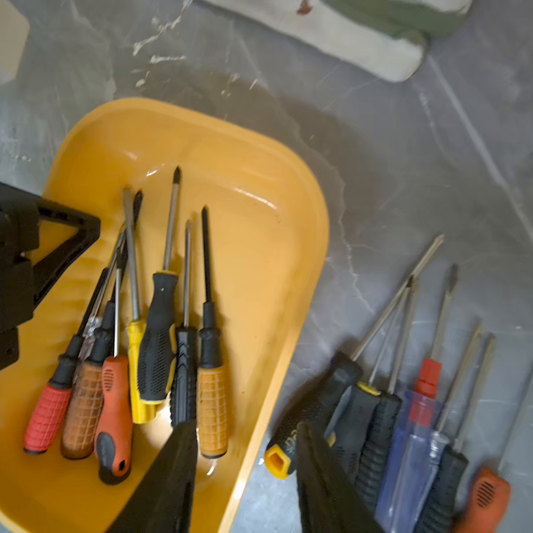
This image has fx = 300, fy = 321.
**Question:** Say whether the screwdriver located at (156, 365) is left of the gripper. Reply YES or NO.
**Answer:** YES

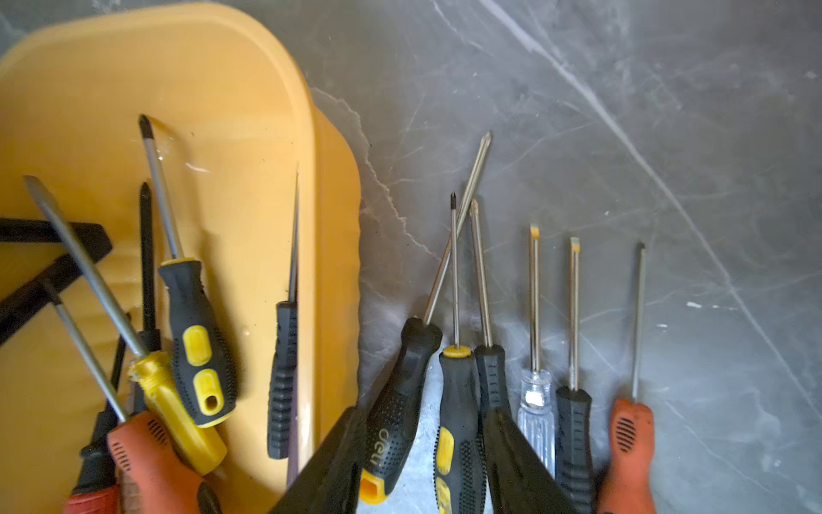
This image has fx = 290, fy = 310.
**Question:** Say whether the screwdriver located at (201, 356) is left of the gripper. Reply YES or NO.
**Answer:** YES

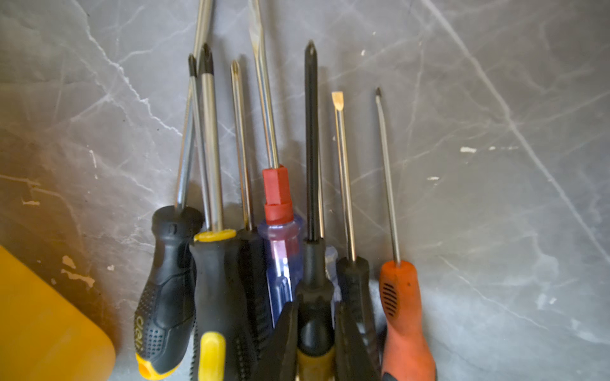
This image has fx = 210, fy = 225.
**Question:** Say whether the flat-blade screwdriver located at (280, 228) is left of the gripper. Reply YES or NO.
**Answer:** YES

